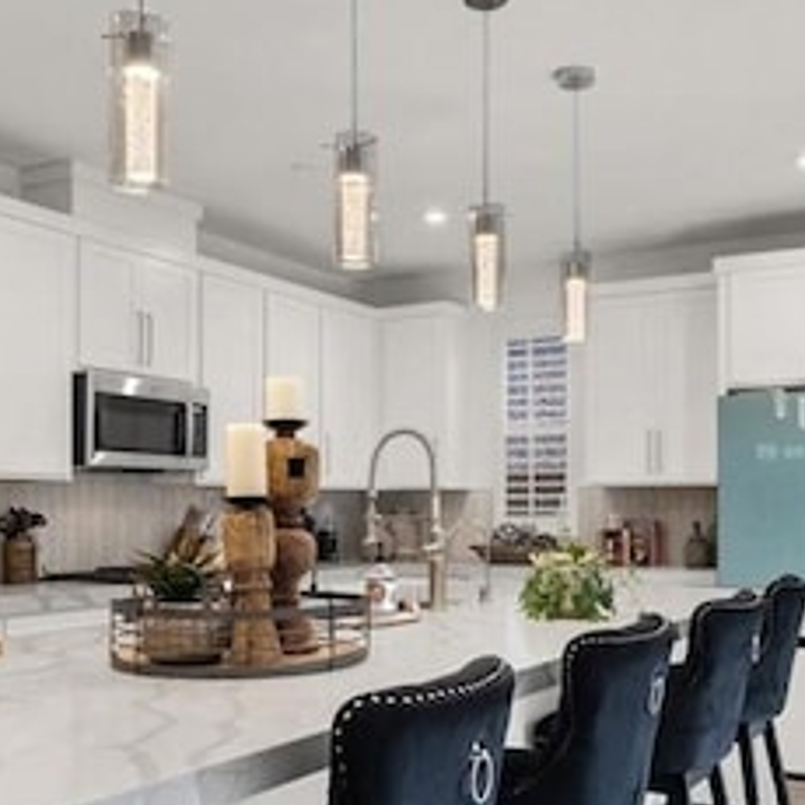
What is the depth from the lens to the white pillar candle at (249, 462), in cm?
206.8
